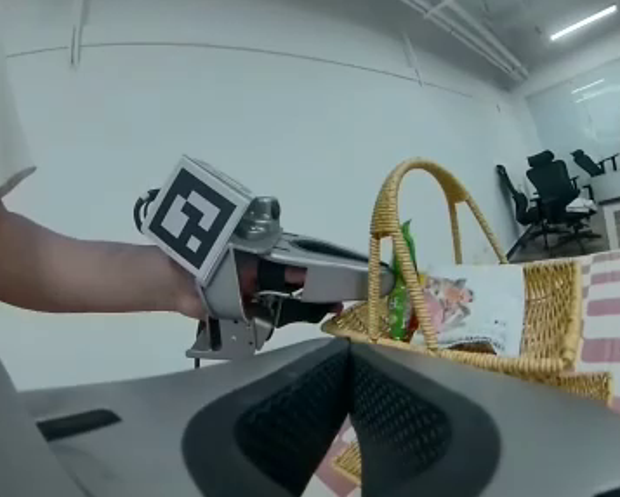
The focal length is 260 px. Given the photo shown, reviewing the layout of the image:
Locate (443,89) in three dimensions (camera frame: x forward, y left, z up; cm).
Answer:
(220.0, -139.2, 166.6)

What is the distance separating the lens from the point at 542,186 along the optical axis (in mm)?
2214

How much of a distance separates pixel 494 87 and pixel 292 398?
5.02 meters

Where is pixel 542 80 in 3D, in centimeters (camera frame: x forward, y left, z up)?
(300.7, -424.1, 297.3)

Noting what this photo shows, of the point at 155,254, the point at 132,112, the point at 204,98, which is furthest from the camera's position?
the point at 204,98

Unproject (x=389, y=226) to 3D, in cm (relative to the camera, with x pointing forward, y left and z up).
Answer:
(16.1, -5.1, 1.3)

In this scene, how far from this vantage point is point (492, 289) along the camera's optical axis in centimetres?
18.3

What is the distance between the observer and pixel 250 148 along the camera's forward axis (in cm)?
121.0

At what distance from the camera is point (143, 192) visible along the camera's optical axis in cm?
98.5

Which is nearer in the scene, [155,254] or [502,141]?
[155,254]

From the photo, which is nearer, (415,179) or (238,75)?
(238,75)

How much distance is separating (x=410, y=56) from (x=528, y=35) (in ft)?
11.47

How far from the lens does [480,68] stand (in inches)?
114.23

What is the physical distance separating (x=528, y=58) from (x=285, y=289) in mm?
6121

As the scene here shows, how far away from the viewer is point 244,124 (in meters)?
1.20

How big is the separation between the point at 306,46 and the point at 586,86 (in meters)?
4.95

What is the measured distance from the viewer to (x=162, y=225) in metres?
0.18

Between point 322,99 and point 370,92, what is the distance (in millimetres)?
482

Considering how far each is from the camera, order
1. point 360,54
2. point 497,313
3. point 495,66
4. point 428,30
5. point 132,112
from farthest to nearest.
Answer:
point 495,66
point 428,30
point 360,54
point 132,112
point 497,313

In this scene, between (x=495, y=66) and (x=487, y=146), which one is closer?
(x=487, y=146)

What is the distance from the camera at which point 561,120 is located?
9.765 ft

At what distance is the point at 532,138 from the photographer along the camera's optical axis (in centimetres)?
348.4

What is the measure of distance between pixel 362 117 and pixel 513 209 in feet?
8.70
